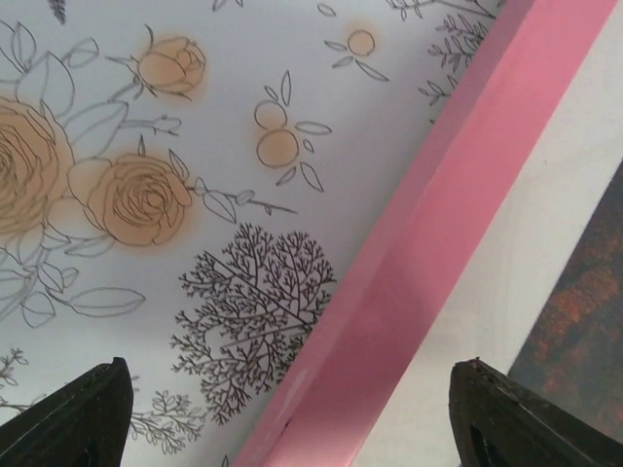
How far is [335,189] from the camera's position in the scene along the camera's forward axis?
0.425ft

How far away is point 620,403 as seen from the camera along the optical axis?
15.1 centimetres

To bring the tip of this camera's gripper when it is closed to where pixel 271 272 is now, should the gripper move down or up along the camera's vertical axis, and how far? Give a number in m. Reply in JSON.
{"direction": "up", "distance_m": 0.022}

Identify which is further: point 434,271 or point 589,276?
point 589,276

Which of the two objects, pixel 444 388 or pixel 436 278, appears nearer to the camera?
pixel 436 278

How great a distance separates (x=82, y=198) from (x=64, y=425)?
6.9 cm

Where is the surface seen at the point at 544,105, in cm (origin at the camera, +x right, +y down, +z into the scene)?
(6.4, -3.5, 12.0)

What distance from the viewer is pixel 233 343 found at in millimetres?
124

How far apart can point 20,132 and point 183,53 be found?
0.167 feet

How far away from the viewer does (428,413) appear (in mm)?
136

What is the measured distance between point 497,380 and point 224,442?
82mm

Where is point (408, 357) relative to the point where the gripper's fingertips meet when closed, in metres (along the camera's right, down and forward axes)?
(0.031, 0.000, 0.022)

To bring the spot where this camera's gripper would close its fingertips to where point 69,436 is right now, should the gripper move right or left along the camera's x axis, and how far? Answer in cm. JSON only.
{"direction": "left", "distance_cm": 3.6}

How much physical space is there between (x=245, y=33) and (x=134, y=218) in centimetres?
6.4

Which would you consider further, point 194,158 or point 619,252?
point 619,252

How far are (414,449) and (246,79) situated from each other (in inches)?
4.96

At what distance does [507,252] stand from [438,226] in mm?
40

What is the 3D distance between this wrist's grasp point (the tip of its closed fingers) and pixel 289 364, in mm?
33

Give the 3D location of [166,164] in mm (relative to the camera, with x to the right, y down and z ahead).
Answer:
(-42, -20, 119)

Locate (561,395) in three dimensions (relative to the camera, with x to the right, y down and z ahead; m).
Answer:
(0.083, 0.054, 0.146)

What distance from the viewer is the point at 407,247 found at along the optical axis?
4.48 inches

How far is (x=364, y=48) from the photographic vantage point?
131 mm

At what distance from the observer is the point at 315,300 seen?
0.129m

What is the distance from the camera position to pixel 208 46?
0.121m

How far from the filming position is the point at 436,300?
0.117 metres
